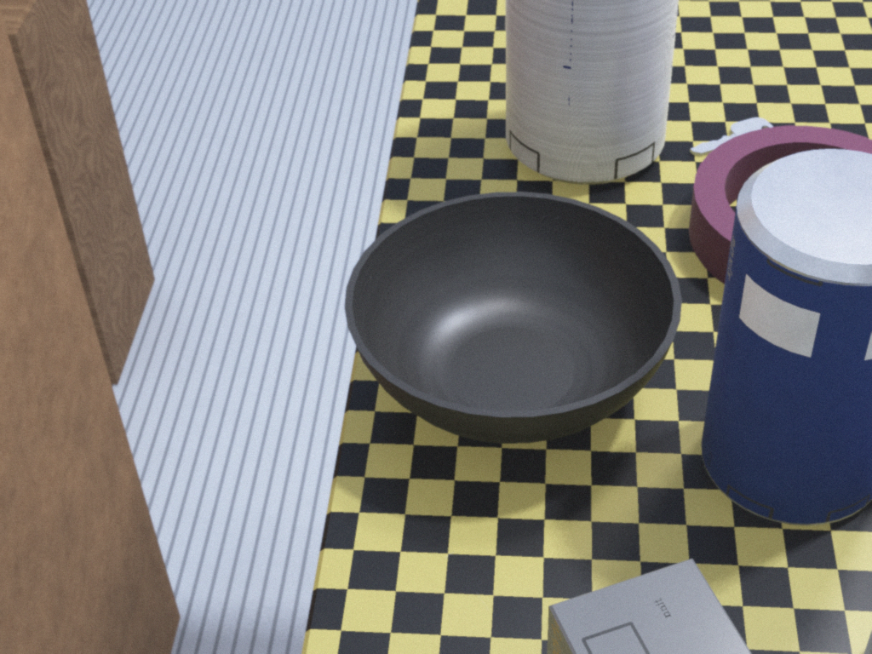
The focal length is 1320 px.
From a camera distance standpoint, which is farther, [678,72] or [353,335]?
[678,72]

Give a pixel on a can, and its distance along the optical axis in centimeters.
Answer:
[796,343], 41.1 centimeters

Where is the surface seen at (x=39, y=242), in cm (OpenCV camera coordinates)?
(-32.9, -7.0, 109.3)

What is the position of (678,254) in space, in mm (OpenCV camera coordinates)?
(107, -32, 582)

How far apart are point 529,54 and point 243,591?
1118mm

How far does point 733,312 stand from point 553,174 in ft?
0.66

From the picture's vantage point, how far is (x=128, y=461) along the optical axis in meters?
1.34

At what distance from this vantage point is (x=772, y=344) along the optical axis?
1.368ft

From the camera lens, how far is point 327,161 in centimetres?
220.3

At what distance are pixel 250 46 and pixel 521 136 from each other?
6.410 ft

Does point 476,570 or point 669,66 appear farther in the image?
point 669,66

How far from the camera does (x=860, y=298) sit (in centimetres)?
39.2

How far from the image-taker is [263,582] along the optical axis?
62.30 inches

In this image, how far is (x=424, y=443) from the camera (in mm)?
507

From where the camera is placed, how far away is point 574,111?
58.8 cm

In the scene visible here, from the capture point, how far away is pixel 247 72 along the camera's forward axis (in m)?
2.41

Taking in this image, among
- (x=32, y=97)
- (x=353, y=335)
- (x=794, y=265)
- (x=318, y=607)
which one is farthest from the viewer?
(x=32, y=97)

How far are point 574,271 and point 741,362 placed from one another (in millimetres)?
126
